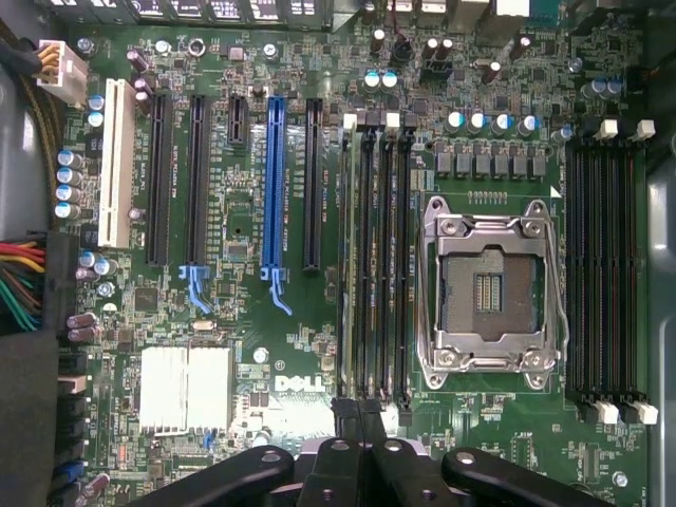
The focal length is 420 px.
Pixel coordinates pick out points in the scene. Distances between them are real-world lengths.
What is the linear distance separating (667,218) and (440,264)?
126 millimetres

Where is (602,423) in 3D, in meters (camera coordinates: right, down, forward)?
(0.145, 0.090, 0.225)

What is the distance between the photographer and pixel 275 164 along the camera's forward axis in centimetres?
22.2

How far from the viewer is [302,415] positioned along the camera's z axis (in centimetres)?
22.0

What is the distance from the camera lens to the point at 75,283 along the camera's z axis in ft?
0.708

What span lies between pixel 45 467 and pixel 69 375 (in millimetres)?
44

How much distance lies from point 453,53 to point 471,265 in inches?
4.70

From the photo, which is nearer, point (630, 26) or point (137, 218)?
point (137, 218)

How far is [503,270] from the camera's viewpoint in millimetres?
224

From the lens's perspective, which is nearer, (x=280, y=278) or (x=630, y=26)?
(x=280, y=278)

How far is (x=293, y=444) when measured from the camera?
0.219m

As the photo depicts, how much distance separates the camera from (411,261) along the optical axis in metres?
0.225

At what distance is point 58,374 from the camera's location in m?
0.214

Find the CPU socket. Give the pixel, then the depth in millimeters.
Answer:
[488, 297], 224 millimeters

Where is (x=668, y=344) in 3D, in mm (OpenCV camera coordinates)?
(175, 46, 218)

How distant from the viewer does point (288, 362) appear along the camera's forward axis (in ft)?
0.726

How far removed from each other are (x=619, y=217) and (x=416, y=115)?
12.5 cm

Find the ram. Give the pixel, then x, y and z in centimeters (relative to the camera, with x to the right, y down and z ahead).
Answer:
(345, 263), at (0.5, 0.3, 22.3)
